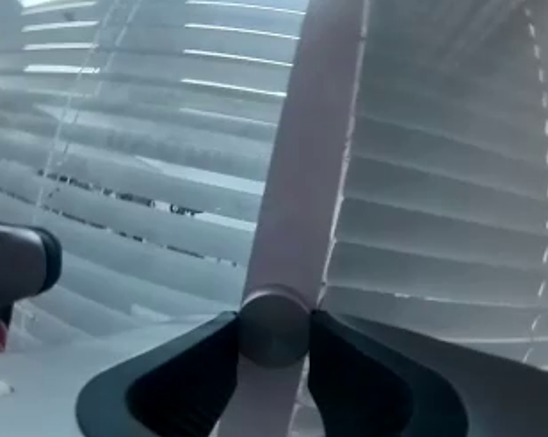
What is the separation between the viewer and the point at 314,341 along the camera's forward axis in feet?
0.33

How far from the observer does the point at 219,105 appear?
0.549 ft

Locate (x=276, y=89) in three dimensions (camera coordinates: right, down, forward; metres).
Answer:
(0.002, -0.084, 0.163)

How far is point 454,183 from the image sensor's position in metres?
0.14

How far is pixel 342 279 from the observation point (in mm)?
149

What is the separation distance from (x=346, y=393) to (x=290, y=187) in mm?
79

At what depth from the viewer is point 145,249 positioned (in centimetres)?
16.7

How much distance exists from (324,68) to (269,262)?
0.298 ft

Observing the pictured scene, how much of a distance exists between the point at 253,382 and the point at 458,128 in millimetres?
180

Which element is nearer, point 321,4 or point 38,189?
point 321,4

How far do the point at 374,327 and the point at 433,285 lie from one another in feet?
0.29

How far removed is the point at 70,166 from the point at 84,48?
112 mm

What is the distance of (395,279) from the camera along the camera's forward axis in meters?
0.15

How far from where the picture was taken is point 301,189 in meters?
0.11

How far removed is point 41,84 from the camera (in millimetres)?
185

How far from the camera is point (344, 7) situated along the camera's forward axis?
0.355 ft

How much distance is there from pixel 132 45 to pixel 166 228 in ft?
0.50

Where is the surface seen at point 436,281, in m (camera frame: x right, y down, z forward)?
(0.095, 0.039, 0.145)

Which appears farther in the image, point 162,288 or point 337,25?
point 162,288

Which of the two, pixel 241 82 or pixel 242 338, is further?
pixel 241 82

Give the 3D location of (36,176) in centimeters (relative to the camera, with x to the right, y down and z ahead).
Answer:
(-19.7, -2.9, 17.8)
